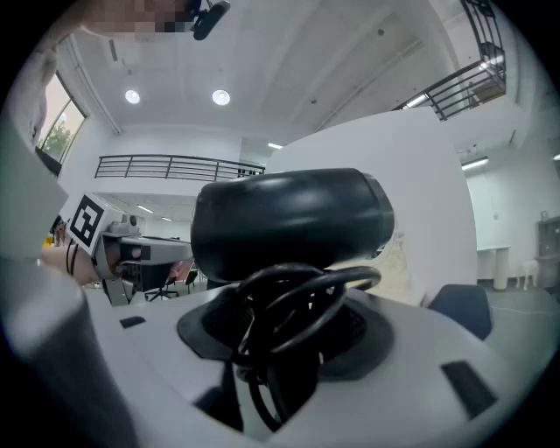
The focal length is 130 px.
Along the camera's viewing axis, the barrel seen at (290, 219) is 79 millimetres out.
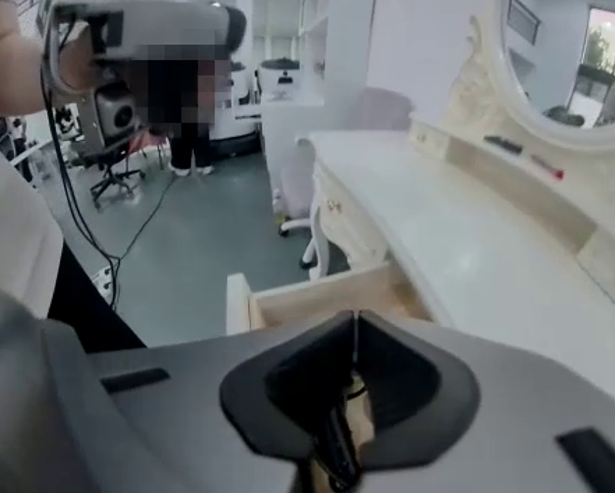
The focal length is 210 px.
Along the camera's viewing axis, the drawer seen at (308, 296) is 296 millimetres out.
